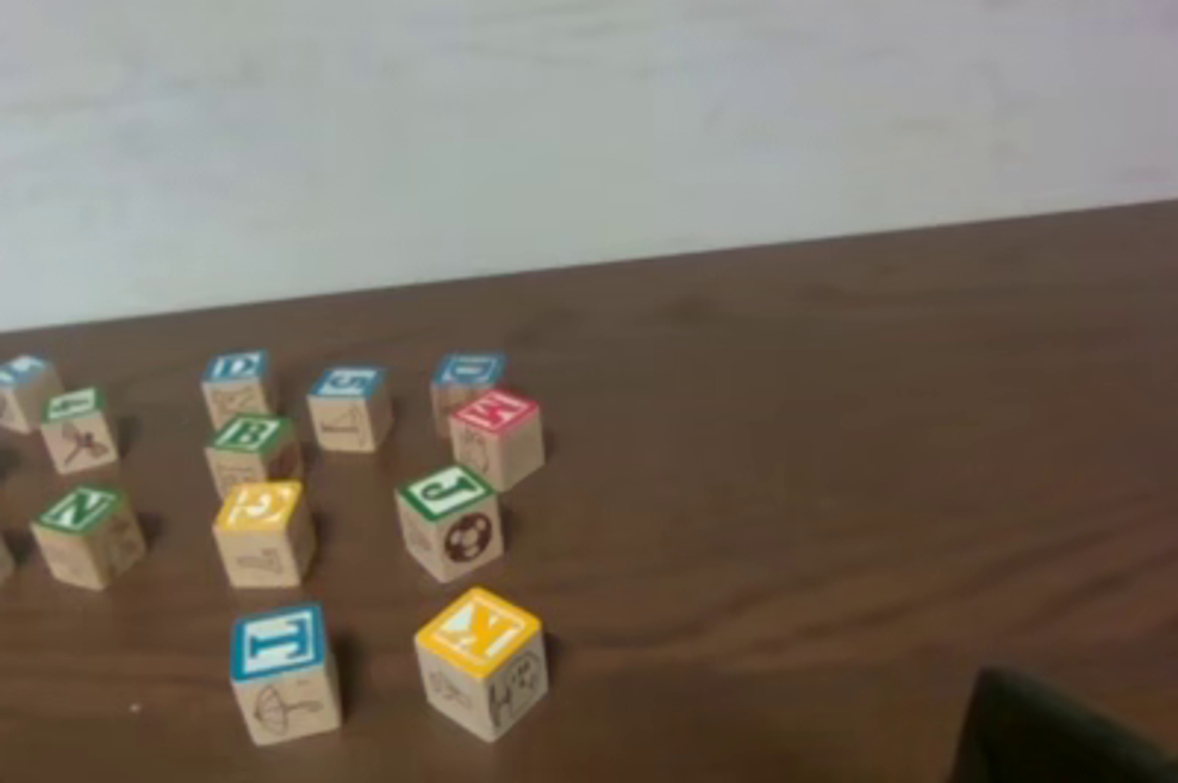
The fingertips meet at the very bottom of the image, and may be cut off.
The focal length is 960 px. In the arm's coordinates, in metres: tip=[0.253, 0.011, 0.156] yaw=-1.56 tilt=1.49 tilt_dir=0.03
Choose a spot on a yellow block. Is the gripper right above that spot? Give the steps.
Yellow block: at (481, 625)
Spot straight below the gripper: below the picture
Offset right in the picture ≈ -0.012 m
Offset up in the picture ≈ 0.168 m
Picture right, in the arm's axes = (cos(yaw), sin(yaw)) = (cos(-1.56), sin(-1.56)) = (0.011, -1.000)
Picture up, in the arm's axes = (-sin(yaw), cos(yaw)) = (1.000, 0.011)
Move = offset right × picture right + offset up × picture up = -0.012 × (0.011, -1.000) + 0.168 × (1.000, 0.011) = (0.168, 0.014) m
Target = tip + move = (0.253, 0.011) + (0.168, 0.014) = (0.421, 0.025) m
Length of the move = √(0.168² + 0.014²) = 0.169 m
Lined up (within 0.02 m)? 0.169 ≥ 0.02, so no
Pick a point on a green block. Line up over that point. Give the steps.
Green block: at (449, 490)
Spot straight below the gripper: below the picture
Offset right in the picture ≈ -0.023 m
Offset up in the picture ≈ 0.243 m
Picture right, in the arm's axes = (cos(yaw), sin(yaw)) = (cos(-1.56), sin(-1.56)) = (0.011, -1.000)
Picture up, in the arm's axes = (-sin(yaw), cos(yaw)) = (1.000, 0.011)
Move = offset right × picture right + offset up × picture up = -0.023 × (0.011, -1.000) + 0.243 × (1.000, 0.011) = (0.243, 0.026) m
Target = tip + move = (0.253, 0.011) + (0.243, 0.026) = (0.496, 0.037) m
Length of the move = √(0.243² + 0.026²) = 0.244 m
Lined up to begin with (within 0.02 m)? 0.244 ≥ 0.02, so no
